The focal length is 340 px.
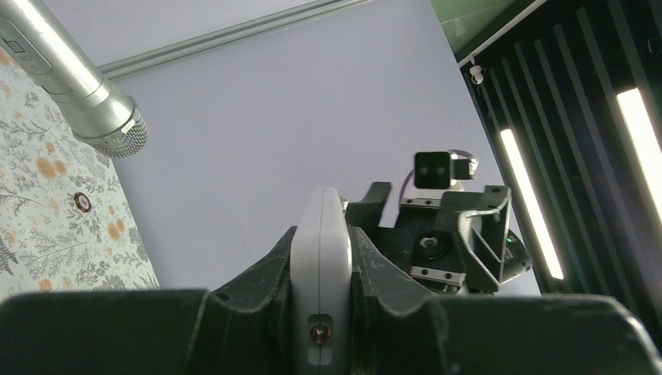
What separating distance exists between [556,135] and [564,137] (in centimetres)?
7.0

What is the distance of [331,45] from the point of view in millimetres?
904

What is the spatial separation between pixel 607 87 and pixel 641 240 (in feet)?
2.827

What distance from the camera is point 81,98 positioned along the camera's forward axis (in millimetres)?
225

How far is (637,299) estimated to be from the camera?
198.0 cm

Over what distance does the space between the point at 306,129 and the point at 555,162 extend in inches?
81.33

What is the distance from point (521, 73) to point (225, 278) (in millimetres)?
2330

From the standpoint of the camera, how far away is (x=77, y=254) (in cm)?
55.8

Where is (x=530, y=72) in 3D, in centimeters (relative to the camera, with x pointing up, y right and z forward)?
(74.8, 124.6, 209.4)

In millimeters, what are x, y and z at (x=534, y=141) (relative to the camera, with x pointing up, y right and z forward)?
(334, 1367, 2257)

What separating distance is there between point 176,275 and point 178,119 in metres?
0.393

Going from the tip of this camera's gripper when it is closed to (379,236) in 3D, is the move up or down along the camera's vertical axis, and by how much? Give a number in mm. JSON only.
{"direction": "down", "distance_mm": 25}

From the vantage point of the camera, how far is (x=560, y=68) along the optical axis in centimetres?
196.3

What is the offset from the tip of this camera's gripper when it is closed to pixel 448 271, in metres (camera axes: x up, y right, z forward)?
(-0.049, 0.099, 0.131)

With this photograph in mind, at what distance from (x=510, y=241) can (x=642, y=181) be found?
1.931 metres

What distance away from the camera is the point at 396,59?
92.1 cm

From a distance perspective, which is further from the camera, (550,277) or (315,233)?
(550,277)

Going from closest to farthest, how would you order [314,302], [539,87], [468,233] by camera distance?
[314,302]
[468,233]
[539,87]

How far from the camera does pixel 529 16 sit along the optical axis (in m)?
1.927

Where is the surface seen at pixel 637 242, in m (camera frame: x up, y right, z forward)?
(-0.283, 1.679, 1.829)

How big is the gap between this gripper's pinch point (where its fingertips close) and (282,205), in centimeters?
73.7

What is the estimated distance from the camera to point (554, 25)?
1901mm

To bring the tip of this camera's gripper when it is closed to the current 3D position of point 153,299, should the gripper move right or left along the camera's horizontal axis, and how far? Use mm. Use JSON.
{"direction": "left", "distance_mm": 16}

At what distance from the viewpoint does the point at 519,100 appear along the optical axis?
2.242 m

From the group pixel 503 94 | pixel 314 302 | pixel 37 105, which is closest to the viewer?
pixel 314 302

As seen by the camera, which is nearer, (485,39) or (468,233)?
(468,233)

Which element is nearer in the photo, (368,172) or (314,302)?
(314,302)
